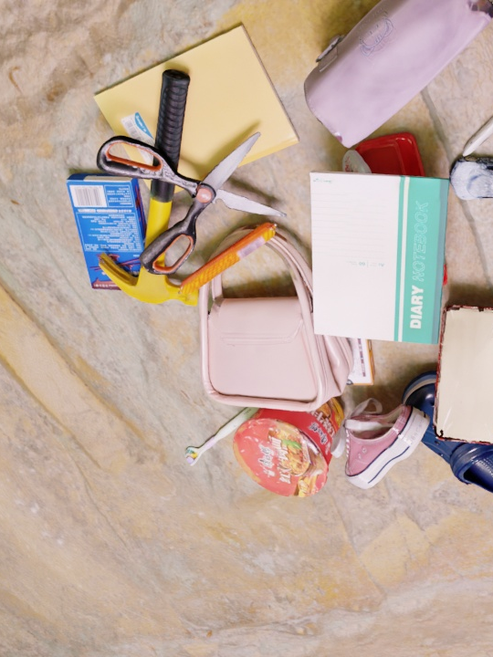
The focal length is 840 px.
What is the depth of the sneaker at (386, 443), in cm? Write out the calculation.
Opposite edges: (347, 478), (423, 413)
Actual size across the line of sight ≈ 13.3 cm
Apparent size = √((423 − 347)² + (478 − 413)²) = 100 px
Depth = focal length × actual size ÷ apparent size = 840 × 13.3 ÷ 100 = 111.7 cm
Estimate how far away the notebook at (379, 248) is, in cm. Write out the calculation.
Opposite edges: (379, 173), (379, 340)
Actual size across the line of sight ≈ 18.7 cm
Apparent size = 340 − 173 = 167 px
Depth = focal length × actual size ÷ apparent size = 840 × 18.7 ÷ 167 = 94.1 cm
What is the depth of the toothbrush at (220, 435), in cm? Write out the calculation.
Opposite edges: (187, 462), (255, 407)
Actual size across the line of sight ≈ 12.9 cm
Apparent size = √((255 − 187)² + (462 − 407)²) = 87 px
Depth = focal length × actual size ÷ apparent size = 840 × 12.9 ÷ 87 = 124.6 cm
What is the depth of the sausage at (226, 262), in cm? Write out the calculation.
Opposite edges: (180, 293), (275, 224)
Actual size across the line of sight ≈ 14.4 cm
Apparent size = √((275 − 180)² + (293 − 224)²) = 117 px
Depth = focal length × actual size ÷ apparent size = 840 × 14.4 ÷ 117 = 103.4 cm
